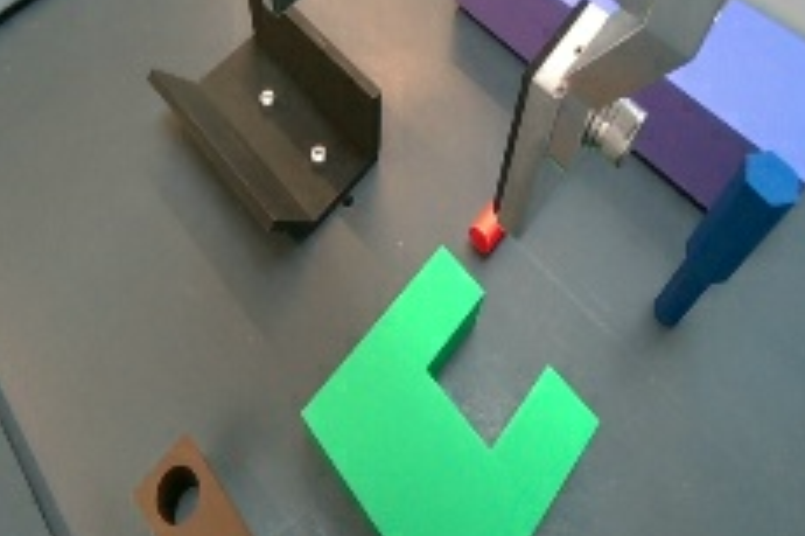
If the bright green chunky U-shaped block near (456,513) were packed so it is in the same image column as the slim blue peg, would that mean pushing it left?
[A] yes
[B] no
=> B
After rotating the picture half a turn, is the bright green chunky U-shaped block near (456,513) on the right or left of the slim blue peg?
[A] right
[B] left
=> A
